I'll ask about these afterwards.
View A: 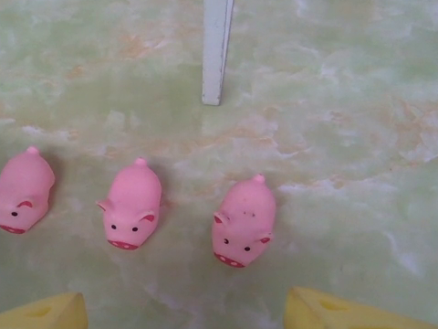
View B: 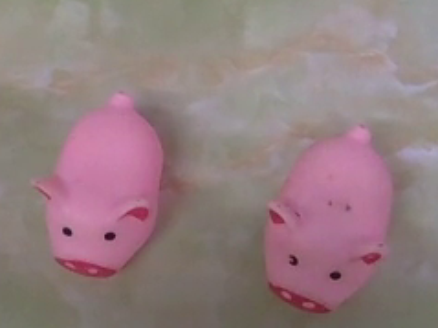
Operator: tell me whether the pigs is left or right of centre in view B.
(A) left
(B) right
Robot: A
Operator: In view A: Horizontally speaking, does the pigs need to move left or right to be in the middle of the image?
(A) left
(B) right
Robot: B
